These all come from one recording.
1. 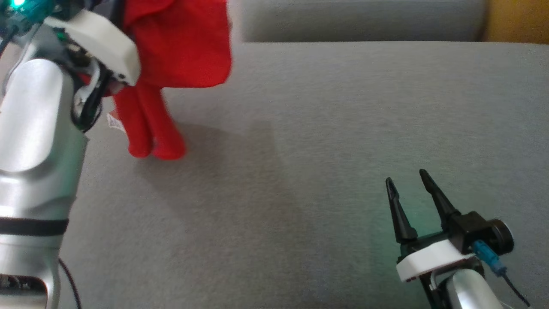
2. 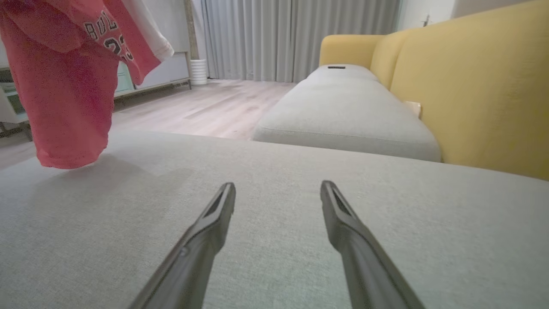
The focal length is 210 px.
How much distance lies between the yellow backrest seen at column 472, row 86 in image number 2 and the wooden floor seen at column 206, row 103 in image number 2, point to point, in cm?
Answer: Approx. 225.6 cm
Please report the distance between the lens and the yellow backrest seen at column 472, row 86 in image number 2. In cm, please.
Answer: Approx. 51.6 cm
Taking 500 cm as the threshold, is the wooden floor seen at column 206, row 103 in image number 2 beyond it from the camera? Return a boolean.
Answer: False
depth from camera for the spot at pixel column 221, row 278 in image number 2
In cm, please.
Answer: Approx. 18.1 cm
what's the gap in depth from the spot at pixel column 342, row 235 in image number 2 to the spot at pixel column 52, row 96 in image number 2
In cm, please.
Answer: Approx. 17.4 cm
